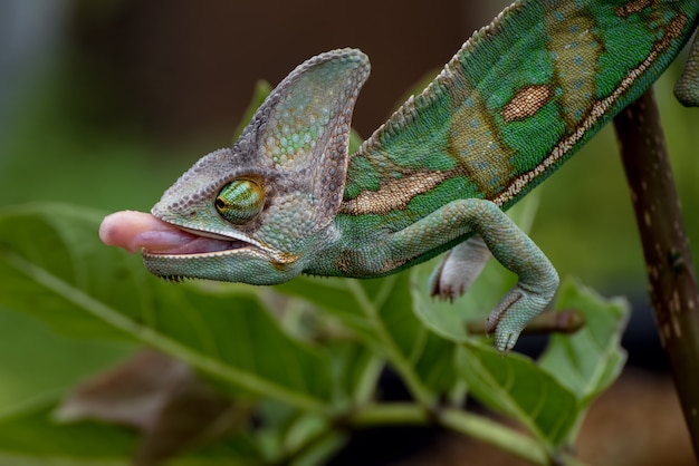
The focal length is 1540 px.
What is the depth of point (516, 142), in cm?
33.9
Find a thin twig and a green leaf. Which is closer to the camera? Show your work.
Thin twig: pixel (664, 250), depth ≈ 35.8 cm
Green leaf: pixel (385, 326), depth ≈ 46.7 cm
Compare the depths: 35.8 < 46.7
Closer to the camera: thin twig
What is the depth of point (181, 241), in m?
0.318
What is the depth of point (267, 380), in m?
0.495
